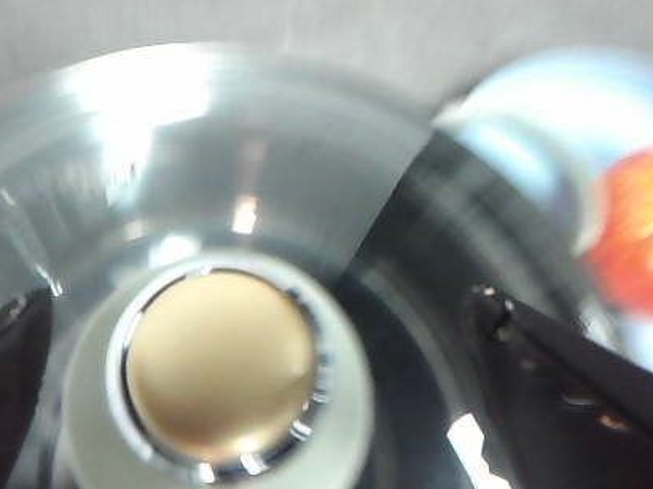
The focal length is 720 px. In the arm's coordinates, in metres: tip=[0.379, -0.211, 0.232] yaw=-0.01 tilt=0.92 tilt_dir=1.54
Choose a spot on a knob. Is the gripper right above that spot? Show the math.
Knob: pixel (218, 367)
Where the gripper would land: (258, 347)
Gap right in the picture ≈ -0.008 m
Gap up in the picture ≈ -0.004 m
Picture right, in the arm's axes = (cos(yaw), sin(yaw)) = (cos(-0.01), sin(-0.01)) = (1.000, -0.010)
Picture up, in the arm's axes = (-sin(yaw), cos(yaw)) = (0.010, 1.000)
Move = gap right × picture right + gap up × picture up = -0.008 × (1.000, -0.010) + (-0.004) × (0.010, 1.000) = (-0.008, -0.004) m
Target = tip + move = (0.379, -0.211) + (-0.008, -0.004) = (0.371, -0.215) m
Length of the move = √((-0.008)² + (-0.004)²) = 0.009 m
Lined up (within 0.02 m)? 0.009 < 0.02, so yes
